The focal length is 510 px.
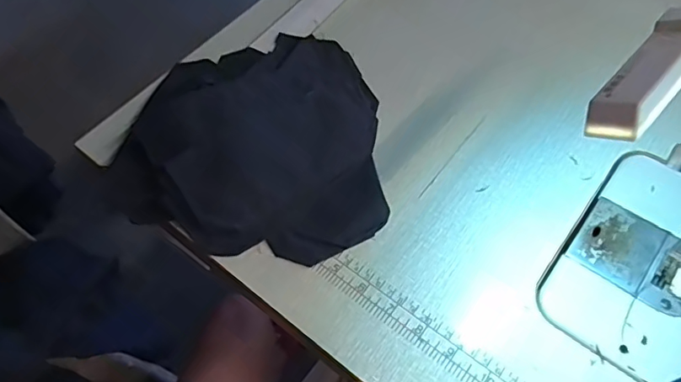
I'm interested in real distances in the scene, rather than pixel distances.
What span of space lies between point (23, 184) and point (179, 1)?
120.2 cm

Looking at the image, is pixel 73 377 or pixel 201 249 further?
pixel 73 377

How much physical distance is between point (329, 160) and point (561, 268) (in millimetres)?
195

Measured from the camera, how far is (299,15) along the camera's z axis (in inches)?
20.63

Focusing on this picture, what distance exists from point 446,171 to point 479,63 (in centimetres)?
13.7

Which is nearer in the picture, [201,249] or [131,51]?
[201,249]

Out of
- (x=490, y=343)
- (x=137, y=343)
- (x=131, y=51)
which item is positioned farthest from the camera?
(x=131, y=51)

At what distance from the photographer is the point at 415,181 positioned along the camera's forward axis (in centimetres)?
42.3

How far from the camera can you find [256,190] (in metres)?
0.396

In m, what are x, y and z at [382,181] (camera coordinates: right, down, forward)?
(0.034, -0.008, 0.418)

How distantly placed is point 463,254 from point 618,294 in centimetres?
11.2

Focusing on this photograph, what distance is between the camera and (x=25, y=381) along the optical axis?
24.56 inches

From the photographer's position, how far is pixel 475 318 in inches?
14.29

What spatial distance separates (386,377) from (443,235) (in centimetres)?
11.7

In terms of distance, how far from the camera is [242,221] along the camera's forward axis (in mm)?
389

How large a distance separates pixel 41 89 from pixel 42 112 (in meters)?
0.080

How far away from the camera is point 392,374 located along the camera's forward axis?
34.4cm

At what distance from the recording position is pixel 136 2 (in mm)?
1707

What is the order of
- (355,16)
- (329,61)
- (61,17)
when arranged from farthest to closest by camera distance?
1. (61,17)
2. (355,16)
3. (329,61)

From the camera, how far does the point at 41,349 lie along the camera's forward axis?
2.052 feet

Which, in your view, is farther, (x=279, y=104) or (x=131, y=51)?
(x=131, y=51)

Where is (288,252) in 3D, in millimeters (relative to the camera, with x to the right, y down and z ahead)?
(-39, 47, 388)

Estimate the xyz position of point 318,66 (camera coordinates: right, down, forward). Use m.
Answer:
(-0.021, -0.116, 0.474)
